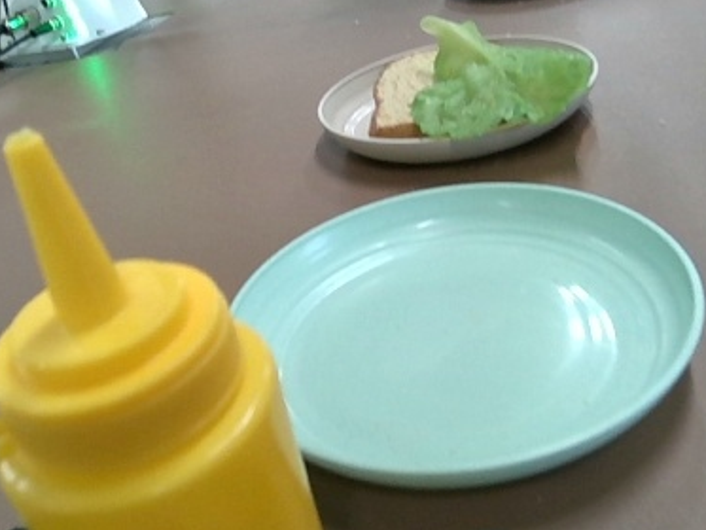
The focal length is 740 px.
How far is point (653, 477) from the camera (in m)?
0.241
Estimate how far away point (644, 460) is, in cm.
24.7
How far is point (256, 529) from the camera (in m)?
0.111
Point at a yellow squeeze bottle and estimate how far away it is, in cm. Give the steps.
Location: (150, 470)
Endpoints: (3, 491), (282, 407)
Span in the image = √((282 − 3)² + (491 − 407)²) = 291 px
True span ≈ 4.1 cm
Distance from the camera = focal length × true span ÷ span in the image = 740 × 4.1 ÷ 291 = 10.4 cm
